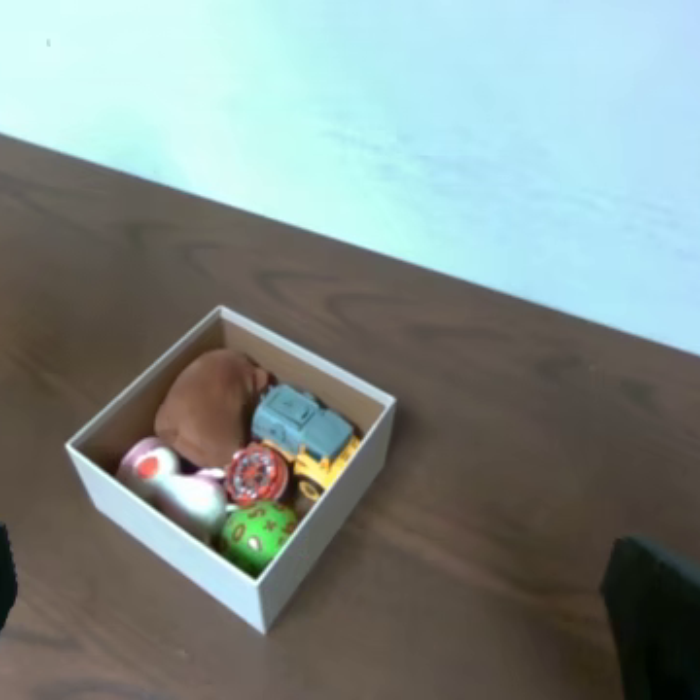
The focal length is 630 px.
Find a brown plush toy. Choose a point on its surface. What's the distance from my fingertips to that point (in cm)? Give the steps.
Where the fingertips would meet: at (302, 579), depth ≈ 9.5 cm
Brown plush toy: at (220, 382), depth ≈ 53.9 cm
Forward = object depth − fingertip depth = 53.9 − 9.5 = 44.4 cm
Right of the fingertips ≈ -7.0 cm
Down from the fingertips ≈ -0.5 cm
Total distance = √(forward² + right² + down²) = √(44.4² + (-7.0)² + (-0.5)²) = 45.0 cm
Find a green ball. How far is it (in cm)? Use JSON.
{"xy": [259, 527], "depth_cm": 47.1}
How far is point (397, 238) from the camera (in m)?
0.751
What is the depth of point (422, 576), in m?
0.517
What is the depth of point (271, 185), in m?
0.784
